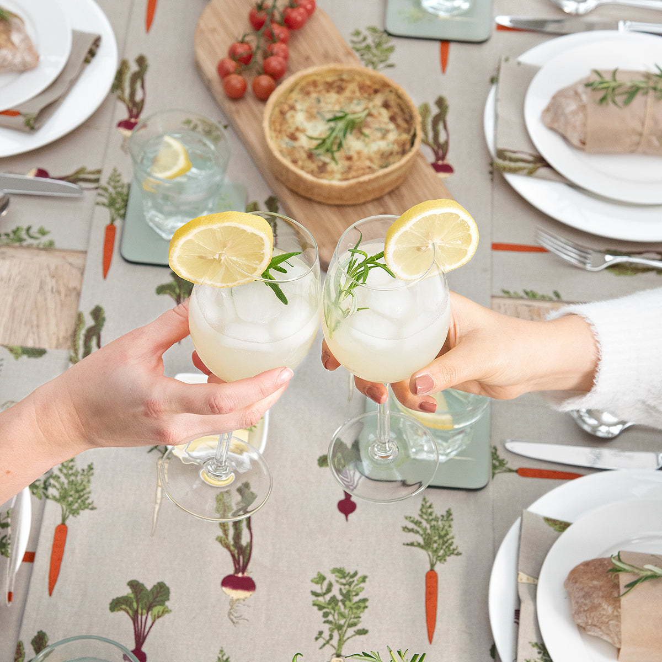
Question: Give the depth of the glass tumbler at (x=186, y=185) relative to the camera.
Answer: I'd estimate 834 millimeters.

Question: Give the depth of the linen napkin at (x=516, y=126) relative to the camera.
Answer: I'd estimate 891 millimeters.

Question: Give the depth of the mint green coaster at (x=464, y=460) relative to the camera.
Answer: I'd estimate 769 millimeters.

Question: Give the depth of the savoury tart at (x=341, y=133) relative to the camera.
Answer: I'd estimate 875 millimeters.

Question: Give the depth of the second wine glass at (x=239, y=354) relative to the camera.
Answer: I'd estimate 644 millimeters.

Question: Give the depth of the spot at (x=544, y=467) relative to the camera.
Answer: I'd estimate 771 millimeters.

